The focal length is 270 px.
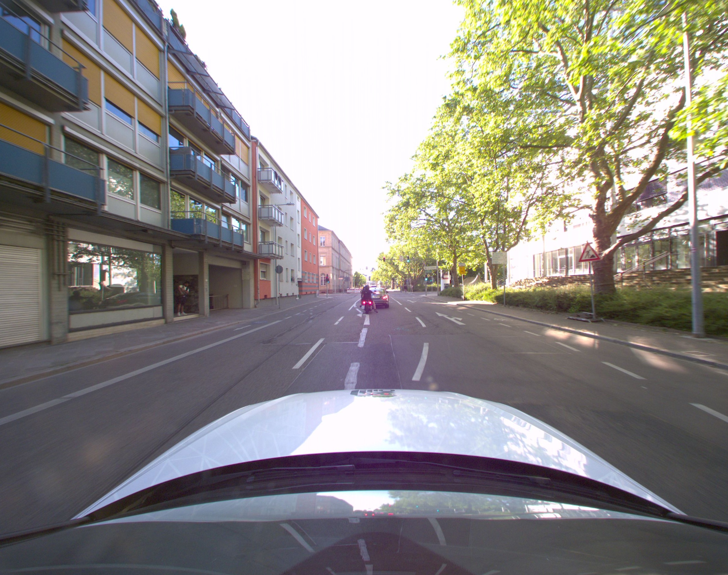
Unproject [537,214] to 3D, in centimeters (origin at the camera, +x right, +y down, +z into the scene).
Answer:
(850, -355, 1371)

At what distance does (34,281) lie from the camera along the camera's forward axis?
716 cm

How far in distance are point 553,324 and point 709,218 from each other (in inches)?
705

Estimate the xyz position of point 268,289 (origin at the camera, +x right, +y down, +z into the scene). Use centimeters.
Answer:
(-820, 30, 2230)

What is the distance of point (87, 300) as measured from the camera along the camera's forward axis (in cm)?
1145

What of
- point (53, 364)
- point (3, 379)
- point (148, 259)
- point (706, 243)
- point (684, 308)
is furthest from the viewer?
point (706, 243)

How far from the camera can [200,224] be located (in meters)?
11.8

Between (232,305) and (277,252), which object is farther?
(277,252)

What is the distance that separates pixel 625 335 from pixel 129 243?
54.2 ft

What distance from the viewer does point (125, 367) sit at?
19.3 feet

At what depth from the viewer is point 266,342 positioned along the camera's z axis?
8.06m

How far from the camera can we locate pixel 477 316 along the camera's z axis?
13.6 metres

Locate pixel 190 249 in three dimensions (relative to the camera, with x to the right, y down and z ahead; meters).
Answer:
(-8.61, -1.72, 13.16)

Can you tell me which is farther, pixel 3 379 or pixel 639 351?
pixel 639 351

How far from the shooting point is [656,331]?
8.05 m

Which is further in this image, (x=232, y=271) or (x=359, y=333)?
(x=232, y=271)

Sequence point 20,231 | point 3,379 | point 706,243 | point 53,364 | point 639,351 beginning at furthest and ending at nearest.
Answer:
point 706,243, point 20,231, point 639,351, point 53,364, point 3,379

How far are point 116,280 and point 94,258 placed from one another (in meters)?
1.38

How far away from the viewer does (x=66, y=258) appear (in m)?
7.79

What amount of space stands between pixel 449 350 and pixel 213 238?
11648mm

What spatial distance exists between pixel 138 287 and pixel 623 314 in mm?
18111

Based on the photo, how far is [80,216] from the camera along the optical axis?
7690 millimetres

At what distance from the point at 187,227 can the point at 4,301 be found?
5953 mm
